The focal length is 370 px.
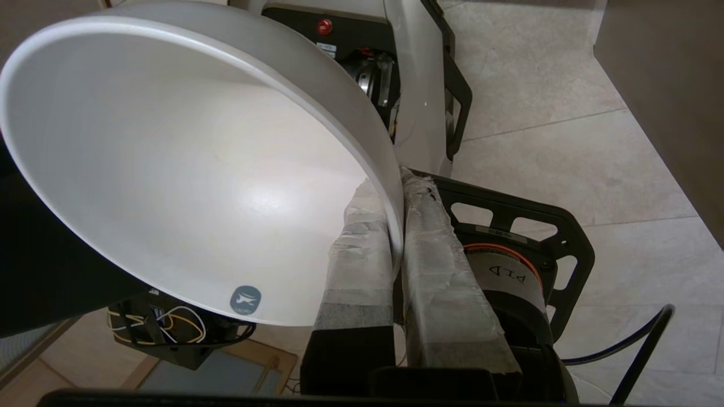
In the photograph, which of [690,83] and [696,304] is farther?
[696,304]

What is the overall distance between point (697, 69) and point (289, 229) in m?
0.461

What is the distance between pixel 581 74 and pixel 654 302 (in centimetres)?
79.5

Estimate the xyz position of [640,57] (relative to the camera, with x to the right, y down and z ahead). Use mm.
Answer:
(396, -212, 524)

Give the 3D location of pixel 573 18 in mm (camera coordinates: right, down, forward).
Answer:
(456, -412, 800)

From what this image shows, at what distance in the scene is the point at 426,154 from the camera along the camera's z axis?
0.830m

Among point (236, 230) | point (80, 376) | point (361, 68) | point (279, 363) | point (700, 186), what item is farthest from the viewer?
point (80, 376)

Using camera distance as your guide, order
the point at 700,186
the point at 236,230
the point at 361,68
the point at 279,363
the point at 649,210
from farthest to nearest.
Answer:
1. the point at 279,363
2. the point at 649,210
3. the point at 361,68
4. the point at 700,186
5. the point at 236,230

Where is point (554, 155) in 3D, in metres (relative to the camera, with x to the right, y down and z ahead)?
(0.506, -0.134, 0.980)

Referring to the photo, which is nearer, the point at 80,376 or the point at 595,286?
the point at 595,286

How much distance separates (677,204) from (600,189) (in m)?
0.191

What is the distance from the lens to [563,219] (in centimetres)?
31.1

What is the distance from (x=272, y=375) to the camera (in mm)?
1999

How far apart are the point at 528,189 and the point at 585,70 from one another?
13.33 inches

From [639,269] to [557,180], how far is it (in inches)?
15.93

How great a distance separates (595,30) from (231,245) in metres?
0.942

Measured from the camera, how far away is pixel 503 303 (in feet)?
0.831

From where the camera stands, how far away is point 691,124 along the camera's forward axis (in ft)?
1.225

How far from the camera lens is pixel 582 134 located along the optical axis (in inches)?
36.63

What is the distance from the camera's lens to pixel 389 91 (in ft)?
2.673

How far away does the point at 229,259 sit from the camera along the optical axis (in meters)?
0.155

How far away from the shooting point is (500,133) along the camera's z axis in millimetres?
990
